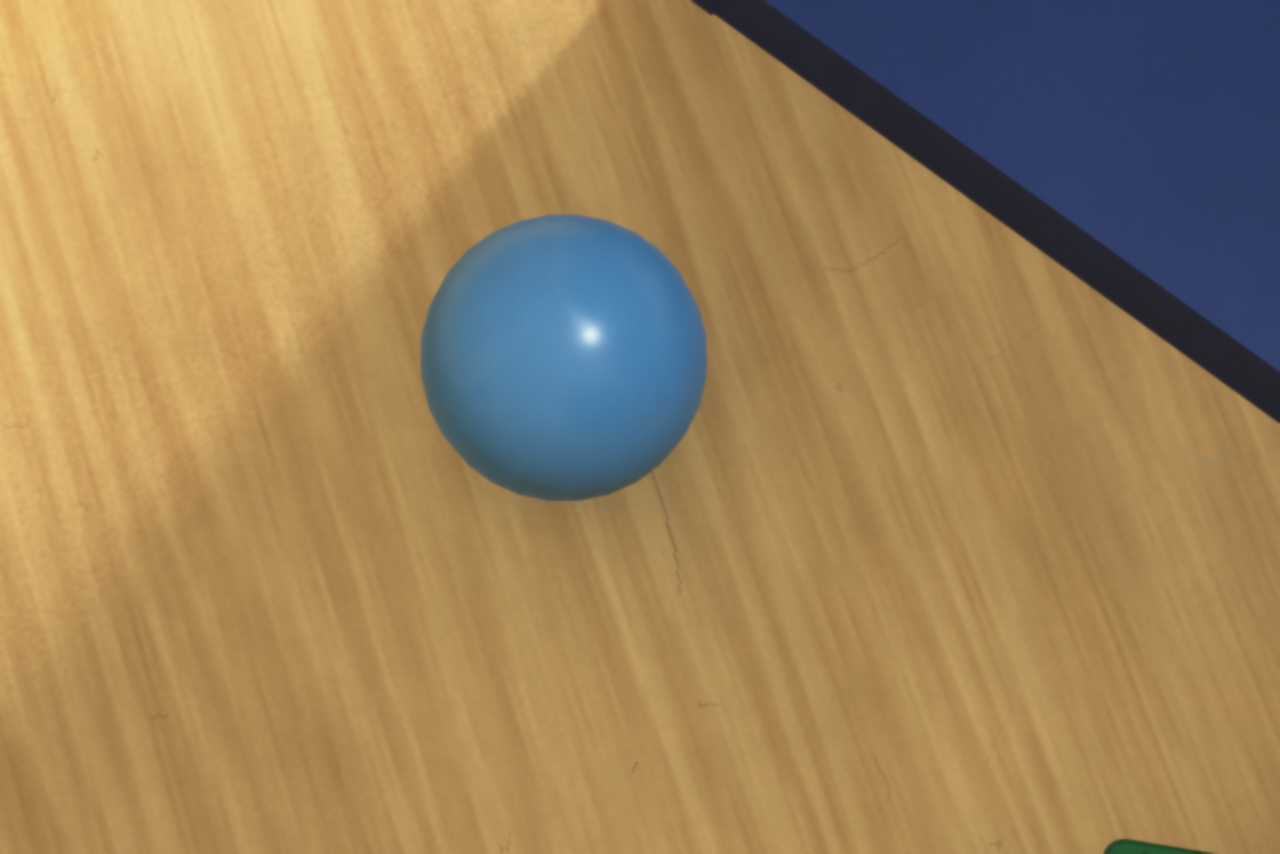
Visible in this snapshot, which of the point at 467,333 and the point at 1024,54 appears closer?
the point at 467,333

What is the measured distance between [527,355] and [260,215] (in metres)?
0.073

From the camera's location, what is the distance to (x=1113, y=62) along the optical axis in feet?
2.049

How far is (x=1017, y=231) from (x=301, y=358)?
114mm

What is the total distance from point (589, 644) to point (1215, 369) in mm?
106

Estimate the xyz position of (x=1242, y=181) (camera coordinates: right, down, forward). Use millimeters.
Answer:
(93, -38, 616)

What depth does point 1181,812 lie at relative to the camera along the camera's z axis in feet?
1.938

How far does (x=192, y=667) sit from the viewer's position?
59.9 cm

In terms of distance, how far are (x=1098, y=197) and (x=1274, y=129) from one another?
30mm

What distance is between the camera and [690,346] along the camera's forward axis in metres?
0.586

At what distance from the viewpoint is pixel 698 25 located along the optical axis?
64.4 cm

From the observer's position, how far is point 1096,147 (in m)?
0.618

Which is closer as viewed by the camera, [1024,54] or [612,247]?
[612,247]

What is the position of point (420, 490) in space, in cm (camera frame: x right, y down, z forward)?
(-3.3, 1.0, 61.1)

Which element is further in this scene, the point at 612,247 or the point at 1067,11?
the point at 1067,11

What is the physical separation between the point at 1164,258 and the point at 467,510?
0.371 ft

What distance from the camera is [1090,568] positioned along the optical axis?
23.87 inches

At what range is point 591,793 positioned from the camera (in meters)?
0.591

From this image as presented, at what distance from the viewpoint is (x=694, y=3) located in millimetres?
646

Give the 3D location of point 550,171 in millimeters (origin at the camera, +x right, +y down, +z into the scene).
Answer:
(-14, -40, 633)

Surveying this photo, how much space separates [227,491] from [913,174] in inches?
4.70
